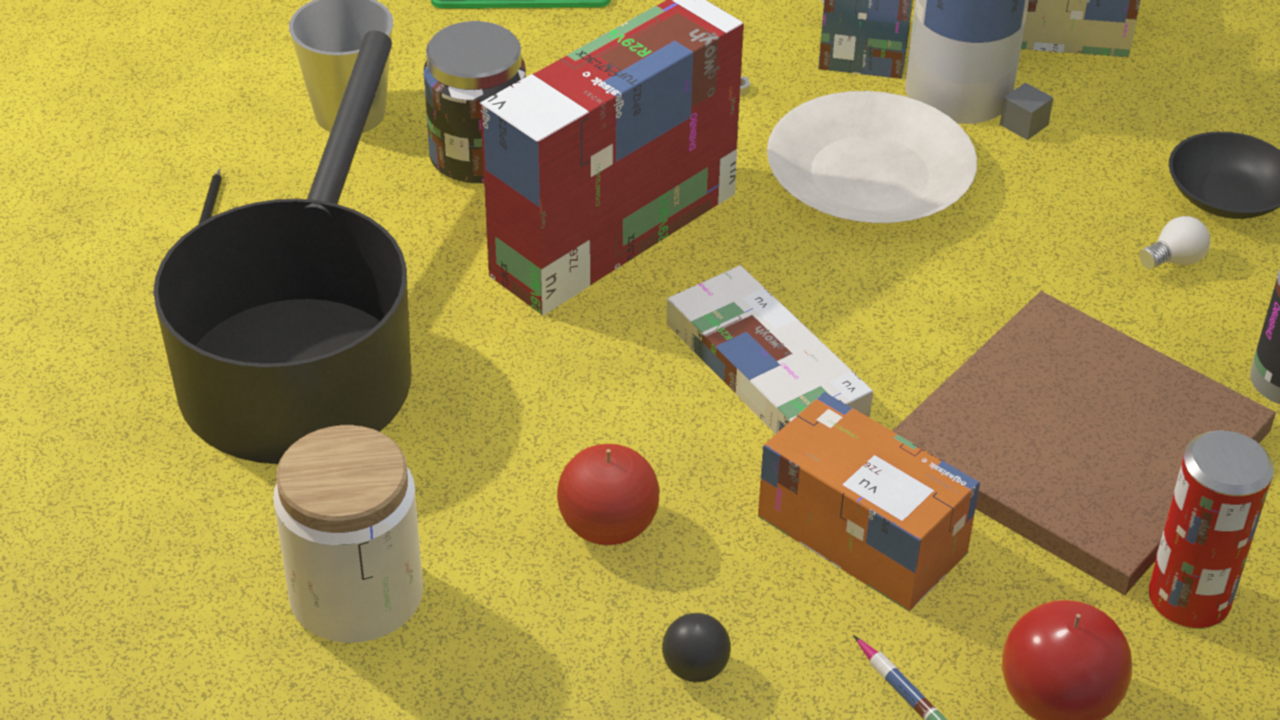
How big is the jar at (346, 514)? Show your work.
True size ≈ 13.6 cm
Edges: (334, 426), (365, 640)
Size in the image = √((365 - 334)² + (640 - 426)²) = 216 px
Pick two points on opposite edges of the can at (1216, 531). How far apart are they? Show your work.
True size ≈ 5.1 cm
Edges: (1167, 518), (1251, 541)
Size in the image = √((1251 - 1167)² + (541 - 518)²) = 87 px
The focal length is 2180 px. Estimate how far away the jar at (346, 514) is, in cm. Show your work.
Depth = focal length · true size / size in the image = 2180 · 13.6 / 216 = 137.3 cm
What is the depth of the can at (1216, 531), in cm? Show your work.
Depth = focal length · true size / size in the image = 2180 · 5.1 / 87 = 127.8 cm
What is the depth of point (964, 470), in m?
1.458
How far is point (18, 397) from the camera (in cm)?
152.4
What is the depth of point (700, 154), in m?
1.628
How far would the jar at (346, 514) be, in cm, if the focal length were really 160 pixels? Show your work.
Depth = focal length · true size / size in the image = 160 · 13.6 / 216 = 10.1 cm
